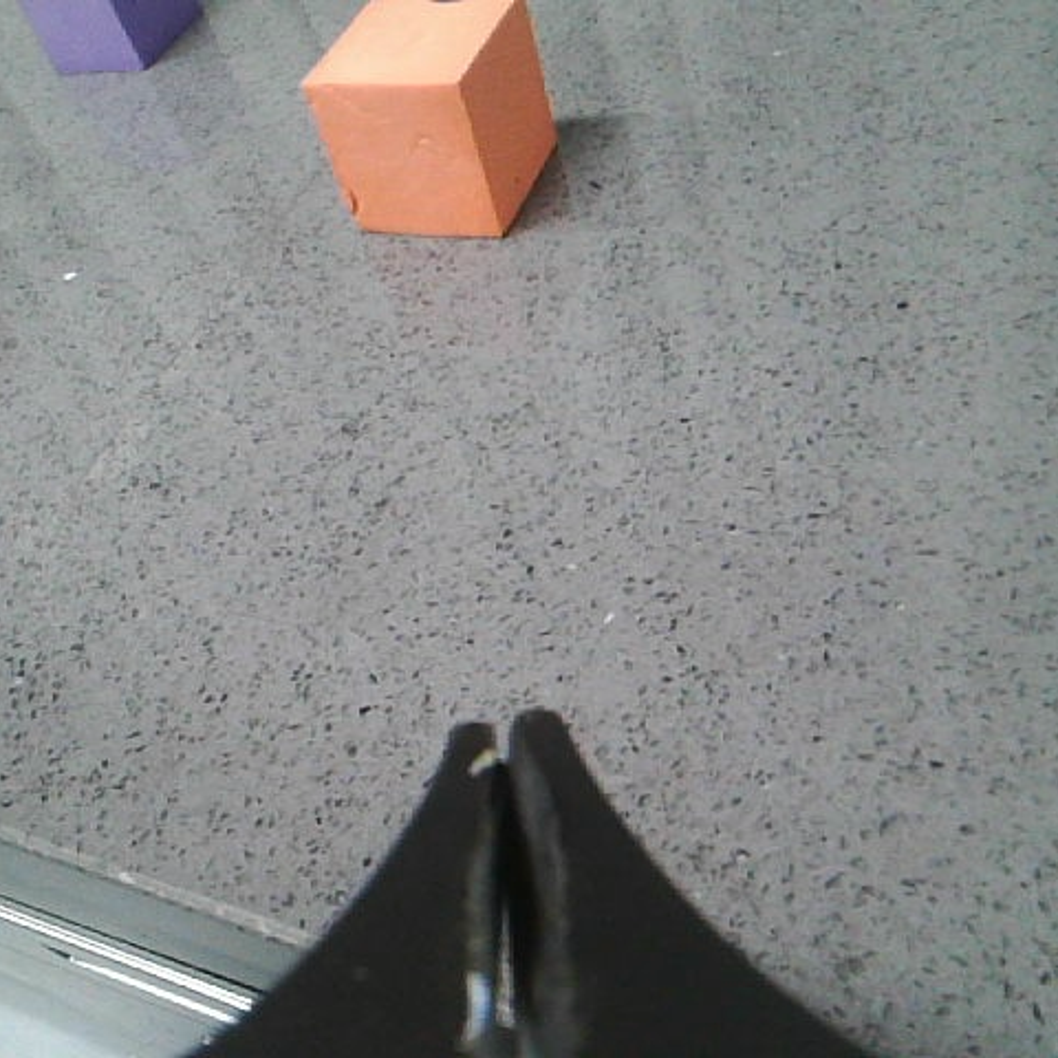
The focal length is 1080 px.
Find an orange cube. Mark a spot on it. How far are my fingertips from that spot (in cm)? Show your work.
Where the fingertips would meet: at (524, 799), depth ≈ 11.7 cm
Orange cube: at (433, 115), depth ≈ 34.6 cm
Forward = object depth − fingertip depth = 34.6 − 11.7 = 22.9 cm
Right of the fingertips ≈ -2.8 cm
Down from the fingertips ≈ -15.6 cm
Distance = √(forward² + right² + down²) = √(22.9² + (-2.8)² + (-15.6)²) = 27.8 cm
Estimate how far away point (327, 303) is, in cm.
37.5
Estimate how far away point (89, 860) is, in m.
0.252
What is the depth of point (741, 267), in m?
0.327
